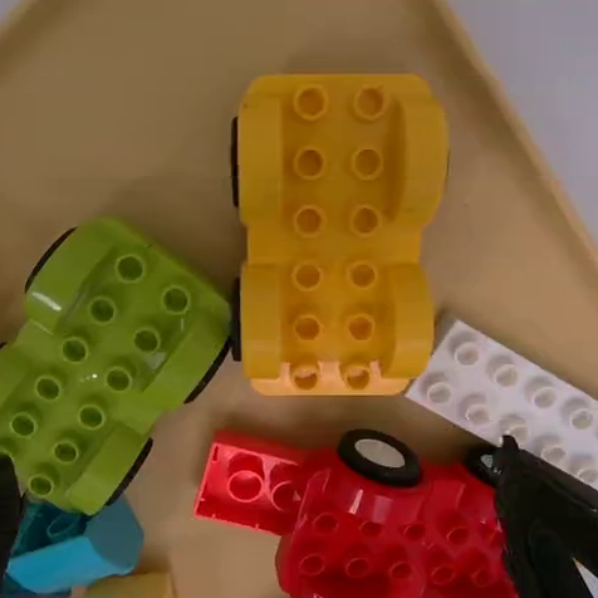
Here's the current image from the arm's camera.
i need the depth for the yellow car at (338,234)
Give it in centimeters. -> 14.2 centimeters.
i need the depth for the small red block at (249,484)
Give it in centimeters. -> 17.7 centimeters.
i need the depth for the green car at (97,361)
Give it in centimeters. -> 15.3 centimeters.
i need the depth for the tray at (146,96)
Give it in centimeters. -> 15.4 centimeters.
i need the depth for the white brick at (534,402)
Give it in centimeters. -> 16.8 centimeters.
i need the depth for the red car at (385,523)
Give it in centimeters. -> 14.7 centimeters.
